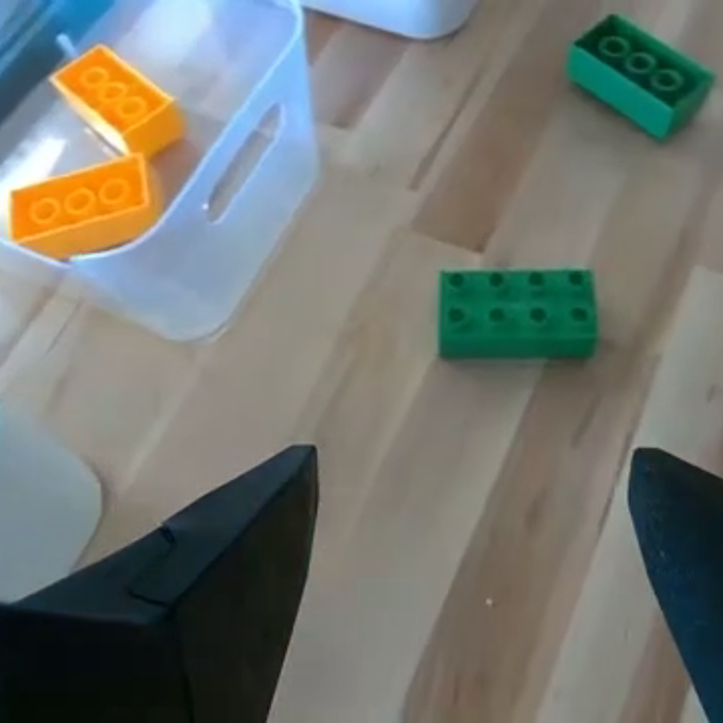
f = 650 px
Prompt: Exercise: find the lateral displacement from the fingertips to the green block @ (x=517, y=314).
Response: Just about 2.6 cm to the right.

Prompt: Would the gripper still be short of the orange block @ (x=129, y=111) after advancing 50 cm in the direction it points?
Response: no

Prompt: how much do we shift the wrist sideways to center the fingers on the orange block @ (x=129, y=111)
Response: Roughly 16.0 cm to the left.

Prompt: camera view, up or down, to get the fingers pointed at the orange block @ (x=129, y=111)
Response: Up.

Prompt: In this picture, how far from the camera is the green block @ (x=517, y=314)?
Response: Roughly 26.3 cm.

